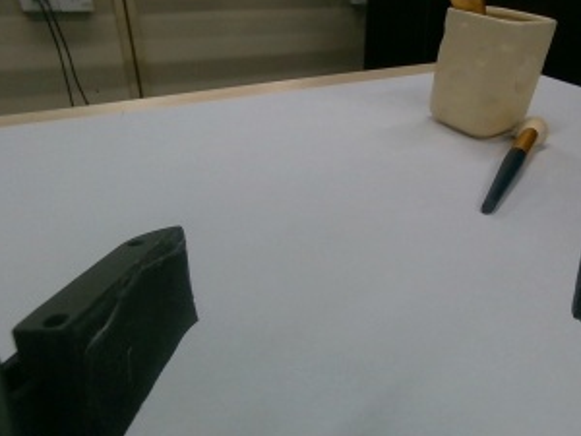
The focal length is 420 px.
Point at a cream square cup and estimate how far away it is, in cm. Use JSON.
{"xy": [496, 43], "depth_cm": 36.5}
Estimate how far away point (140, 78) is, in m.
1.39
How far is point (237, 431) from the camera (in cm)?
15.9
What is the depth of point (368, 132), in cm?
40.4
